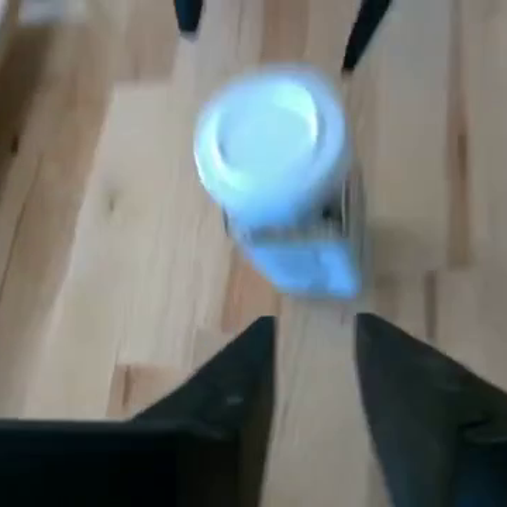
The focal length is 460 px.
Query: How far is the white-lidded spice jar seen at <273, 154> displaced sideways from the gripper fingers?
Result: 0.4 inches to the left.
Query: How far is the white-lidded spice jar seen at <273, 154> beyond where the jaws currently end, along the gripper axis?
Result: Roughly 1.2 inches.
Query: Looking through the wrist camera, do I go up or down to face the white-lidded spice jar seen at <273, 154> head-on?
Result: Up.
